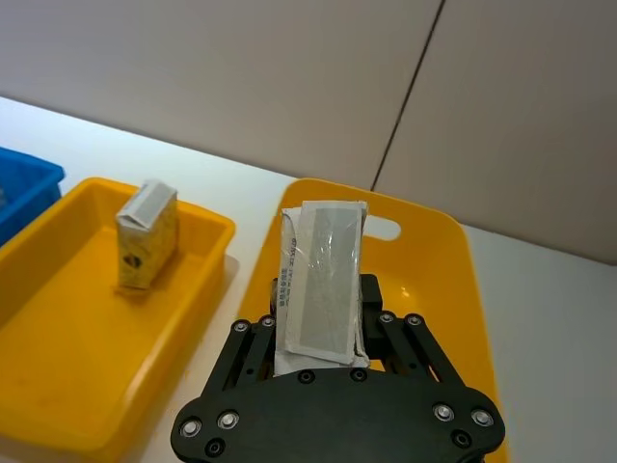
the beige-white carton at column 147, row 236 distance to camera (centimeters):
34.7
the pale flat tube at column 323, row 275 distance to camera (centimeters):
14.7
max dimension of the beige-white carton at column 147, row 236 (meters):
0.115
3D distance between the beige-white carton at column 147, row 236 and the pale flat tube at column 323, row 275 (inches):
9.9
